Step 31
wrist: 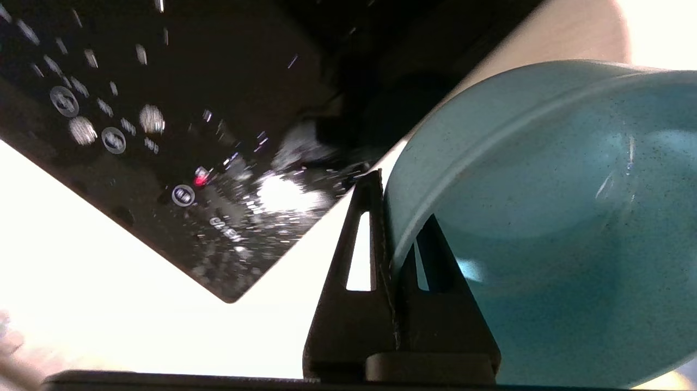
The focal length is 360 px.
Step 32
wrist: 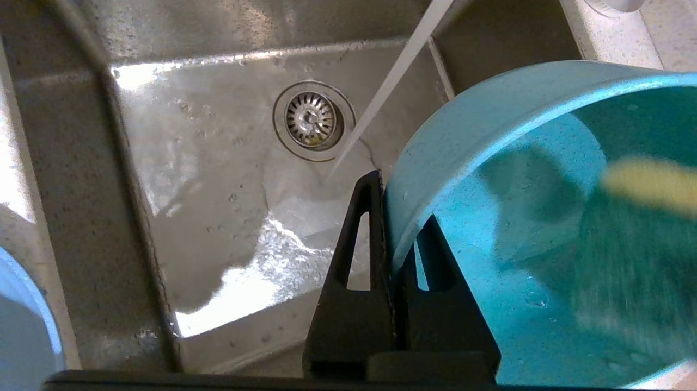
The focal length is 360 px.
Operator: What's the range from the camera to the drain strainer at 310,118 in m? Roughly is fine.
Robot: approx. 0.49 m
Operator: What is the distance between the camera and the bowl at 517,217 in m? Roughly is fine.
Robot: approx. 0.18 m
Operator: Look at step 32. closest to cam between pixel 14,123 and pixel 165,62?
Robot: pixel 14,123
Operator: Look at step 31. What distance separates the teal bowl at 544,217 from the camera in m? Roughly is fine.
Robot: approx. 0.16 m
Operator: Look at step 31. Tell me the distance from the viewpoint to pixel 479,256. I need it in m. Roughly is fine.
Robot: approx. 0.17 m
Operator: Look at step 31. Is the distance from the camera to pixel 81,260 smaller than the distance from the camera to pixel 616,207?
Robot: no
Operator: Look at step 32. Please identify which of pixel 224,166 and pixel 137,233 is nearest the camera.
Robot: pixel 137,233
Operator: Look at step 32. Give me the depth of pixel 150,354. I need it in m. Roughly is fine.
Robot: approx. 0.33 m
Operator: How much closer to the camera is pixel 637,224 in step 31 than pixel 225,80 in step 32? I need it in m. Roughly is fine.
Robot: 0.31 m
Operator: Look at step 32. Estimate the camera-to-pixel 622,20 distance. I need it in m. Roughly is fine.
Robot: approx. 0.38 m
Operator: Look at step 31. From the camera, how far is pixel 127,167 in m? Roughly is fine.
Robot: approx. 0.20 m
